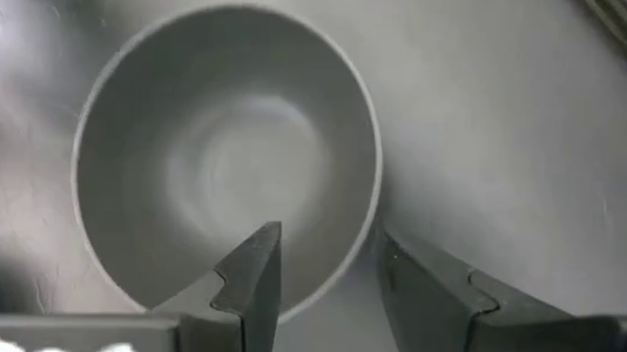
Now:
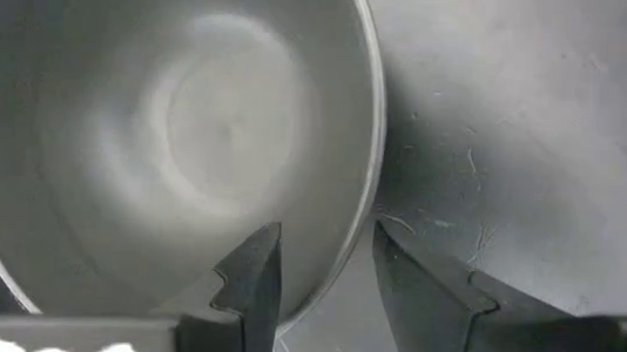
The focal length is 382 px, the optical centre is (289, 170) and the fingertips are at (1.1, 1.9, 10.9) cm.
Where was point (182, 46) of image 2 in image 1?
[234, 116]
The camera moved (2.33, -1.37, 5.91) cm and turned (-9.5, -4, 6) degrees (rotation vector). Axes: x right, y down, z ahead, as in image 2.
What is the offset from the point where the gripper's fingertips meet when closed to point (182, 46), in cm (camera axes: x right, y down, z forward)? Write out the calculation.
Match in image 1: (234, 116)
Lens distortion: small
Corrected for the turn = (234, 116) rotated by (9.5, 4, -6) degrees = (251, 55)
Disparity in x = 251 - 182 = 69 px
Pixels from centre = 251 - 289 = -38 px
Depth = (focal length · move right - pixels from centre · move ahead) / disparity = (382 · 2.33 - (-38) · 5.91) / 69 = (890.06 - (-224.58)) / 69 = 1114.64 / 69 = 16.2 cm
Right of the camera = (x - centre x) · depth / focal length = (182 - 289) · 16.2 / 382 = -4.5 cm
Down from the camera = (y - centre y) · depth / focal length = (46 - 170) · 16.2 / 382 = -5.3 cm
Offset = (right, down, depth) - fingertips = (-4.5, -5.3, 16.2) - (1.1, 1.9, 10.9) = (-5.6, -7.2, 5.3) cm
Between the fingers? no
